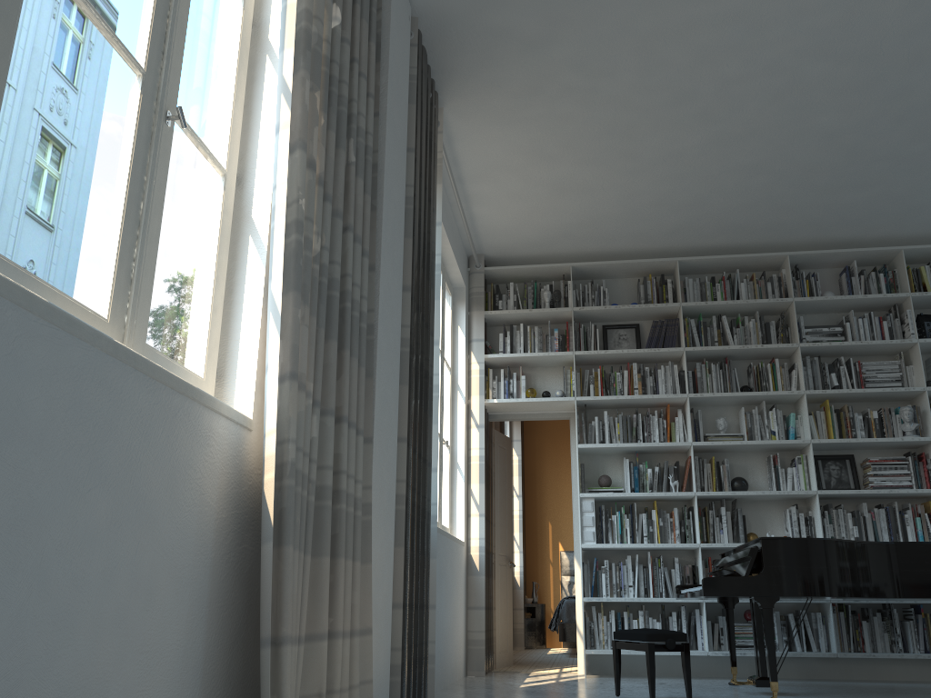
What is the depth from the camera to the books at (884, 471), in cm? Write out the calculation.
Opposite edges: (863, 471), (909, 471)
True size parallel to the image plane ≈ 34.1 cm
Size in pixels = 909 - 863 = 46 px
Focal length ≈ 810 px
Distance = focal length * true size / size in pixels = 810 * 34.1 / 46 = 600.5 cm
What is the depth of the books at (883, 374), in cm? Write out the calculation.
Opposite edges: (862, 374), (901, 375)
True size parallel to the image plane ≈ 29.6 cm
Size in pixels = sqrt((901 - 862)^2 + (375 - 374)^2) = 39 px
Distance = focal length * true size / size in pixels = 810 * 29.6 / 39 = 614.8 cm
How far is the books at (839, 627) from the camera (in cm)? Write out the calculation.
Opposite edges: (835, 603), (842, 651)
True size parallel to the image plane ≈ 34.1 cm
Size in pixels = sqrt((842 - 835)^2 + (651 - 603)^2) = 49 px
Distance = focal length * true size / size in pixels = 810 * 34.1 / 49 = 563.7 cm
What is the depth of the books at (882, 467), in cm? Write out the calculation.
Opposite edges: (862, 467), (908, 466)
True size parallel to the image plane ≈ 33.8 cm
Size in pixels = sqrt((908 - 862)^2 + (467 - 466)^2) = 46 px
Distance = focal length * true size / size in pixels = 810 * 33.8 / 46 = 595.2 cm
